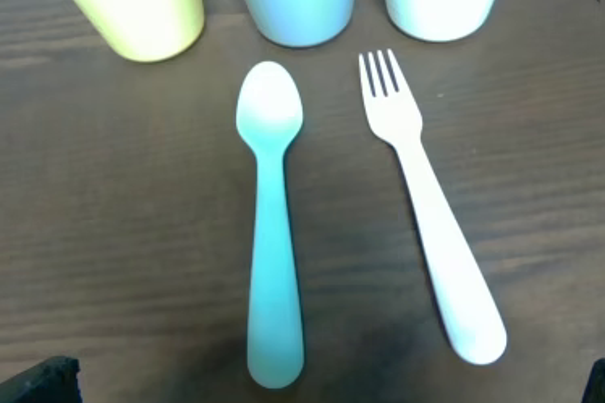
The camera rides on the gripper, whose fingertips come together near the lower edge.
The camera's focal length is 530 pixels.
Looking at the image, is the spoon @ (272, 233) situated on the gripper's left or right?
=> left
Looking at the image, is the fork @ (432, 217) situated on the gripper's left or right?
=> right
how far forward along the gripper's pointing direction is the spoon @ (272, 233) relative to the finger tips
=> 13.1 cm
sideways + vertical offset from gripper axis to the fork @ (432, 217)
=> 4.8 cm right, then 3.4 cm down
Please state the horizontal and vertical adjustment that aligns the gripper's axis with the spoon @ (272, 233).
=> 2.2 cm left, then 4.2 cm down
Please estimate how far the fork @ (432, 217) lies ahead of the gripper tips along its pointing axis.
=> 13.2 cm
